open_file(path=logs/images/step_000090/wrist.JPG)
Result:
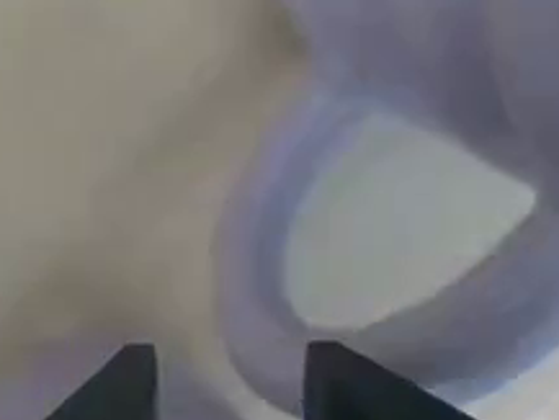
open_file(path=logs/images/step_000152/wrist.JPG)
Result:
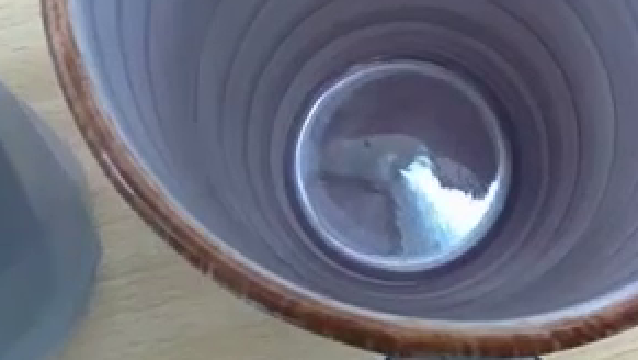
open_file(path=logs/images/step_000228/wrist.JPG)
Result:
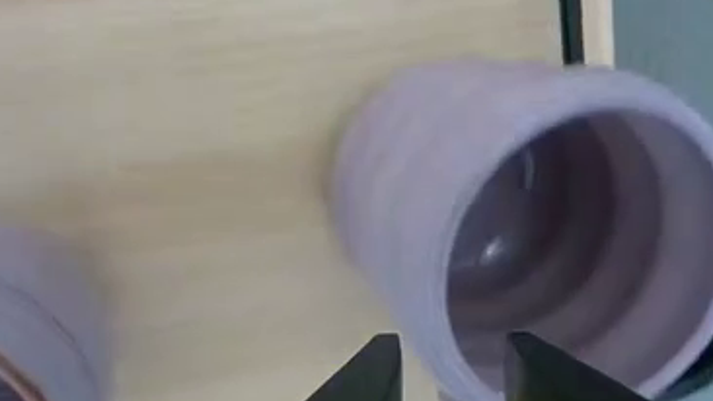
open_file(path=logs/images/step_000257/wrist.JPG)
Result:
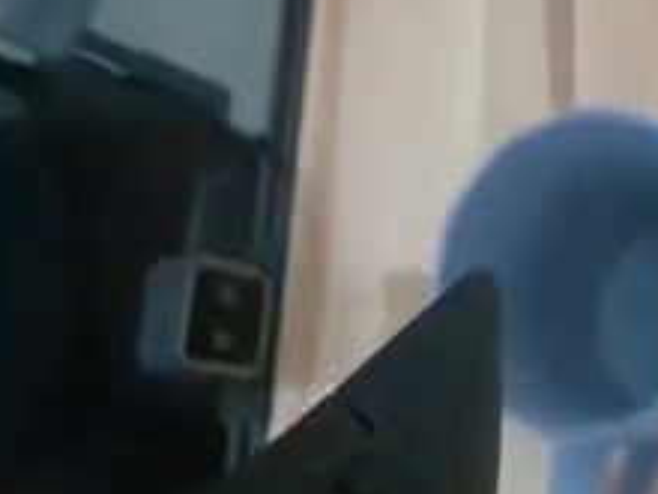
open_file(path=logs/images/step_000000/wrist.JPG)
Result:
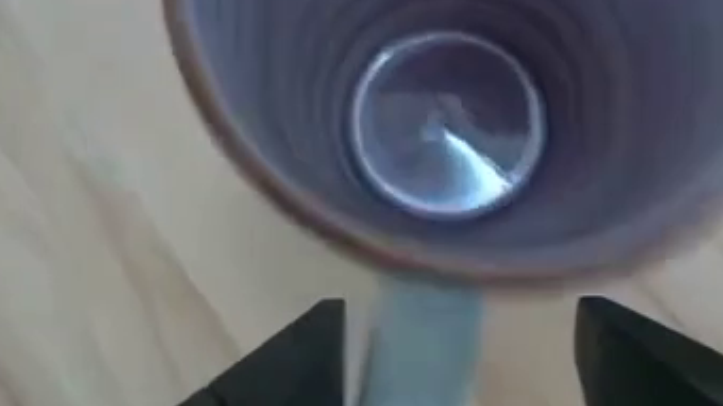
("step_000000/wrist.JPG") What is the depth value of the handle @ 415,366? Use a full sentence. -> In camera coordinates, the handle @ 415,366 has a depth of 0.177 m.
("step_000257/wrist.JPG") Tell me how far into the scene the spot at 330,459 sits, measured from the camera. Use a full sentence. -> Looking through the camera, the spot at 330,459 is about 0.068 m away.
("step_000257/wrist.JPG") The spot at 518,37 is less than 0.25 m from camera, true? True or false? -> false
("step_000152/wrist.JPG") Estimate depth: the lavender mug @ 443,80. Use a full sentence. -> The lavender mug @ 443,80 is at a depth of 0.152 m.
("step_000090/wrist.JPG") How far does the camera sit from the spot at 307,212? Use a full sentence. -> The z-distance from the camera to the spot at 307,212 is 0.207 m.
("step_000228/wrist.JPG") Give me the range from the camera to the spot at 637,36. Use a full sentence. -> The range from the camera to the spot at 637,36 is 1.155 m.
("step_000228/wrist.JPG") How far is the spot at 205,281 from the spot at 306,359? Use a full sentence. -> The spot at 205,281 and the spot at 306,359 sit about 0.050 m from each other.
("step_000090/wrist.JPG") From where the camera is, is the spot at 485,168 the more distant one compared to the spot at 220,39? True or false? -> true
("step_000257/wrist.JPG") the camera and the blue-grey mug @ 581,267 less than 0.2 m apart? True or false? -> false
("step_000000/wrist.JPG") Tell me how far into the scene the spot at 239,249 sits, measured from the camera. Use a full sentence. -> The depth of the spot at 239,249 is 0.187 m.
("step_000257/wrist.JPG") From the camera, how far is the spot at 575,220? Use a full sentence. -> Relative to the camera, the spot at 575,220 sits at a depth of 0.312 m.
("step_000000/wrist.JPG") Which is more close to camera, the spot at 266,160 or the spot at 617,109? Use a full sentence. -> Of the spot at 266,160 and the spot at 617,109, nearest the camera position is the spot at 266,160.
